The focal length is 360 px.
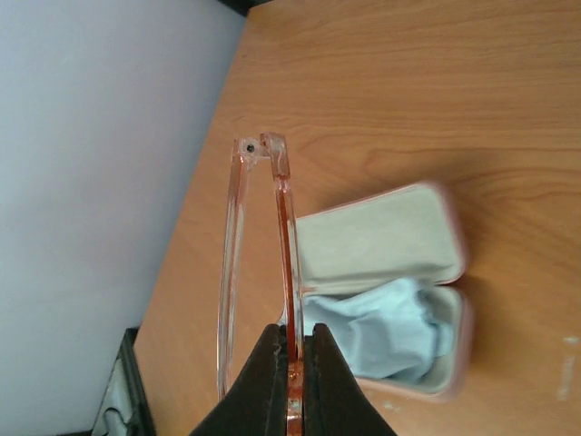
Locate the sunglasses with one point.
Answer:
(285, 228)

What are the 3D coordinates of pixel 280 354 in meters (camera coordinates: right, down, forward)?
(-0.002, 0.029, 0.074)

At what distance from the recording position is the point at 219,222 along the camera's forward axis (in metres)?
0.544

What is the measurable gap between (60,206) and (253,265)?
0.442m

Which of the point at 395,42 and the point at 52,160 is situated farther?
the point at 52,160

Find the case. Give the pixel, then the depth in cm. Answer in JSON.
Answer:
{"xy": [386, 238], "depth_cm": 27.1}

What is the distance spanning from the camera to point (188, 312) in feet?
1.850

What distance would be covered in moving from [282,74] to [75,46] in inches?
14.68

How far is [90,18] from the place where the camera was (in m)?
0.585

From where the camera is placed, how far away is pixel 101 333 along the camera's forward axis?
0.774 metres

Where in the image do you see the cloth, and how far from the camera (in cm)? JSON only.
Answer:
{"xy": [373, 332], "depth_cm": 25.5}

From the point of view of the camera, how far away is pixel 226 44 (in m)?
0.707

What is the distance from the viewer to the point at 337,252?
12.27 inches

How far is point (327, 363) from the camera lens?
0.069 meters

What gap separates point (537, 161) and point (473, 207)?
0.152 ft

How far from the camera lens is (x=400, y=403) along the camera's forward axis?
0.251m

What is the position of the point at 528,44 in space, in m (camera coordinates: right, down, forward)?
(0.159, -0.115, 0.234)

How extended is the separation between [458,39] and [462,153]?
97mm

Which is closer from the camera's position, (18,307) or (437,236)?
(437,236)

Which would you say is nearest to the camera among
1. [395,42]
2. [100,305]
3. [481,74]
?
[481,74]
